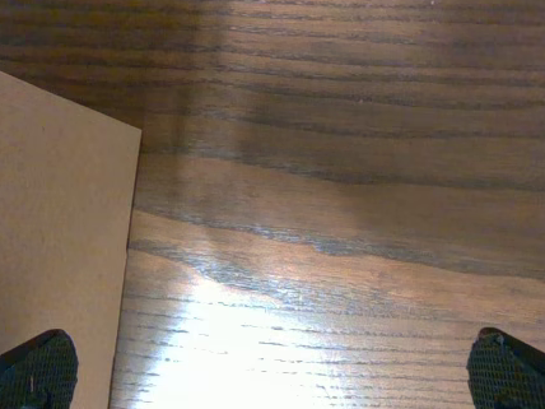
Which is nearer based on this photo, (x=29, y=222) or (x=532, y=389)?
(x=532, y=389)

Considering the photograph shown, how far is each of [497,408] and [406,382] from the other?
74 mm

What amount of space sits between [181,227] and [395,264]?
3.13 inches

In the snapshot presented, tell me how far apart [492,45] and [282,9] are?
7.4 centimetres

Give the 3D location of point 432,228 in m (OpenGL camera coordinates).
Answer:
(0.057, -0.009, -0.147)

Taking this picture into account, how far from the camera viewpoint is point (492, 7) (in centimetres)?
14.4

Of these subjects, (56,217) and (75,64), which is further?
(75,64)

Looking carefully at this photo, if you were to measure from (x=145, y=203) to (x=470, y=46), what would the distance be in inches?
5.08

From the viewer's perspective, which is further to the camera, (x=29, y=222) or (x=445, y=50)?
(x=445, y=50)

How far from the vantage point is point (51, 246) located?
0.106 meters

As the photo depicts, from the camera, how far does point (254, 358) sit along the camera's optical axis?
0.154 m

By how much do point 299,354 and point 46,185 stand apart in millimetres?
103

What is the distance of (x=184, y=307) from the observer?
0.155 metres

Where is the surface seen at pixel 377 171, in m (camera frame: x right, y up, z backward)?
(0.037, 0.012, -0.148)

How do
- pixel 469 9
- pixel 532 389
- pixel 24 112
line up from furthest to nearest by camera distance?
pixel 469 9, pixel 24 112, pixel 532 389

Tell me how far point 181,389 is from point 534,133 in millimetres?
158

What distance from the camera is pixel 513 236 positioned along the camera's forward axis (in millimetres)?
145

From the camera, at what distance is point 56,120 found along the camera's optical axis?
0.337 ft

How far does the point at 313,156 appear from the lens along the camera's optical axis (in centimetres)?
15.0

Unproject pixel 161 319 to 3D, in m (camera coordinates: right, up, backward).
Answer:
(-0.043, -0.044, -0.156)

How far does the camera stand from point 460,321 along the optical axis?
147mm

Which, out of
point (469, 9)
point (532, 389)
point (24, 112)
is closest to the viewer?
point (532, 389)

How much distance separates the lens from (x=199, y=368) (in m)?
0.156
